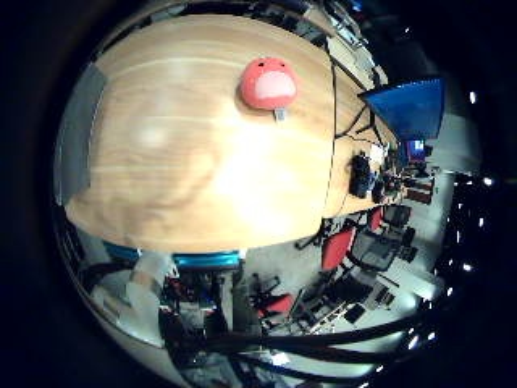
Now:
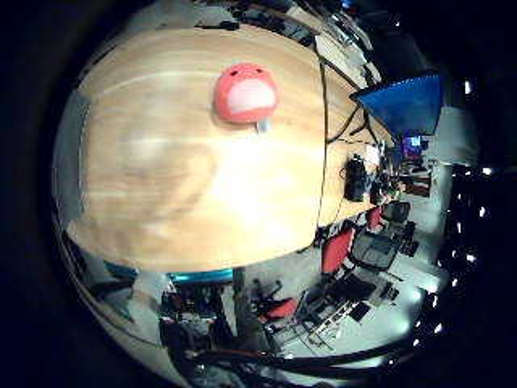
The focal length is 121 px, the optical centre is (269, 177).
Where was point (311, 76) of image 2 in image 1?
[322, 74]
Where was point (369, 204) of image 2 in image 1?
[371, 203]
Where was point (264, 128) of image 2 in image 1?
[282, 116]
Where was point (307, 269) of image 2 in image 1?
[306, 267]
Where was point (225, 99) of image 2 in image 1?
[252, 85]
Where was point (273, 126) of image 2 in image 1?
[289, 116]
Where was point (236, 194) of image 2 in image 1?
[252, 175]
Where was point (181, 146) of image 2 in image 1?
[203, 126]
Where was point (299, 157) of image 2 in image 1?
[310, 147]
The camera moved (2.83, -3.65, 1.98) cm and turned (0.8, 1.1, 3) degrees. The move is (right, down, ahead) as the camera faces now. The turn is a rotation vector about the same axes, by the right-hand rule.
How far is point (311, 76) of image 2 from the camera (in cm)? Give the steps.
Match in image 1: (322, 74)
Lens distortion: too large to triangulate
Estimated depth ≈ 32.2 cm
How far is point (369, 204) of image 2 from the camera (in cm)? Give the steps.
Match in image 1: (371, 203)
Lens distortion: too large to triangulate
Estimated depth ≈ 70.2 cm
